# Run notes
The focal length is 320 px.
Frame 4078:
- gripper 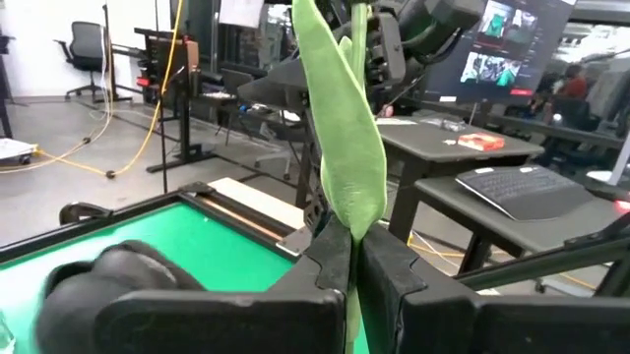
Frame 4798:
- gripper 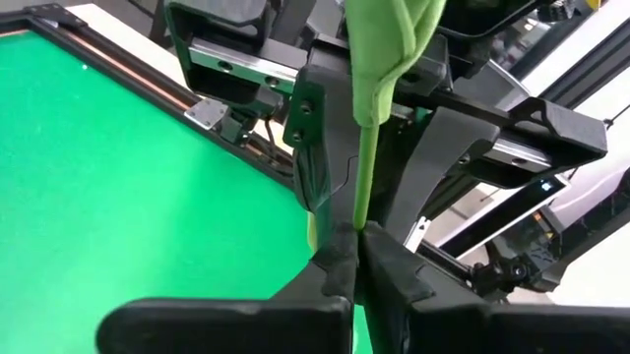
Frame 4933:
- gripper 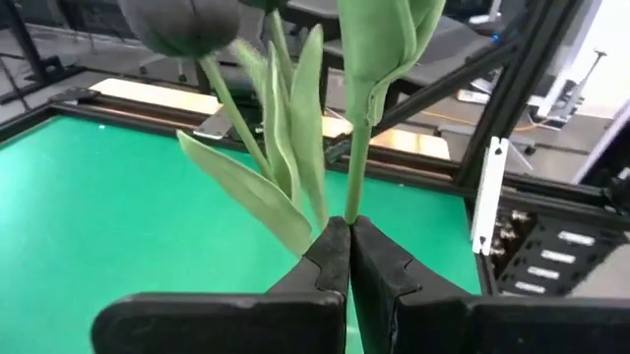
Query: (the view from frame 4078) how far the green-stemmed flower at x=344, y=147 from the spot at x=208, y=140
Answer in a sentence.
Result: The distance is about 381.9cm.
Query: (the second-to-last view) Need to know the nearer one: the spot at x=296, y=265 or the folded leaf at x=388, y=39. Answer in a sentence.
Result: The folded leaf at x=388, y=39 is the nearer one.
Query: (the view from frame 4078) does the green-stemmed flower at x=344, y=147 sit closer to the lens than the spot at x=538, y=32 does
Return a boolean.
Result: True
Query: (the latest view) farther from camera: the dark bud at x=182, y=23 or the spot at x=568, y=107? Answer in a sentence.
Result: It's the spot at x=568, y=107.
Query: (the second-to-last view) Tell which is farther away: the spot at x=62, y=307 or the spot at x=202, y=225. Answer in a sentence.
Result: The spot at x=202, y=225 sits farther back.
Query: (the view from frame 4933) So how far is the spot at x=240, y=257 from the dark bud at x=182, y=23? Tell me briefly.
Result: Around 31.4cm, point to point.
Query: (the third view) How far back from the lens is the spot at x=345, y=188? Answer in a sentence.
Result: I'd say 48.4cm.
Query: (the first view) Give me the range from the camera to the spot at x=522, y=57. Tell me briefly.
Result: Roughly 98.8cm.
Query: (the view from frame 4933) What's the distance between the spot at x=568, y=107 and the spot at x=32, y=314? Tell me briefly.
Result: Best guess: 212.0cm.
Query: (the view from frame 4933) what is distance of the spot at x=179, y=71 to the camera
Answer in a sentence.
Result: I'd estimate 279.6cm.
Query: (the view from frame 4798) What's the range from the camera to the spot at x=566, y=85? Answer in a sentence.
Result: It's 40.2cm away.
